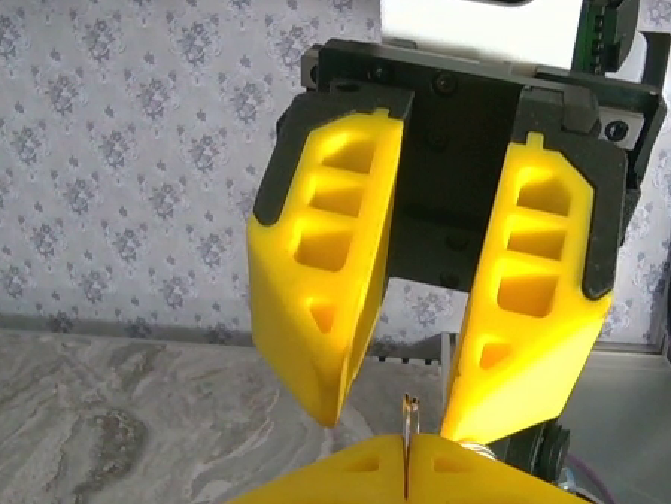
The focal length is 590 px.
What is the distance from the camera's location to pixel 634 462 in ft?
1.767

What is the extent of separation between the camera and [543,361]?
0.328 ft

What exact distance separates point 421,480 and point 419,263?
0.104 meters

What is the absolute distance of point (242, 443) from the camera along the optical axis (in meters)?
0.582

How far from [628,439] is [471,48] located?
54.9cm

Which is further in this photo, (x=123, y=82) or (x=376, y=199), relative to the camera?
(x=123, y=82)

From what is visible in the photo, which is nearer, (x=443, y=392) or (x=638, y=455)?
(x=638, y=455)

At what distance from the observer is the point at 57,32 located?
72.4 centimetres

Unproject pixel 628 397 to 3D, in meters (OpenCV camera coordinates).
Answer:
(0.334, 0.166, 0.635)

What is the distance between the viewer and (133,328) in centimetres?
86.3

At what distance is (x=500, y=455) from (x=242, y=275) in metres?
0.483

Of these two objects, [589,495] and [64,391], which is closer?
[589,495]

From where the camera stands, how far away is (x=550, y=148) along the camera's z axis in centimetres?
12.4

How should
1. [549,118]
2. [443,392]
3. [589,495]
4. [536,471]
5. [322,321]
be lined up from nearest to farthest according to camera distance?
[322,321]
[549,118]
[536,471]
[589,495]
[443,392]

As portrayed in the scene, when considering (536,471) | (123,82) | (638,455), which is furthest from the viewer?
(123,82)

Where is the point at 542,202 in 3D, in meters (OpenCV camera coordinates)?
(0.045, -0.011, 0.124)

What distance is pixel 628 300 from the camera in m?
0.720

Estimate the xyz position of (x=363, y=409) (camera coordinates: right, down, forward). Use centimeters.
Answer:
(3.1, 16.9, 63.0)

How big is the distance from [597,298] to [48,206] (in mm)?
830

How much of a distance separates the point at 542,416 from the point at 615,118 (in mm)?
81

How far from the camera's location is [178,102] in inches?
28.79

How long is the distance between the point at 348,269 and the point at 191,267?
72.8 centimetres

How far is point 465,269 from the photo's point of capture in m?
0.170
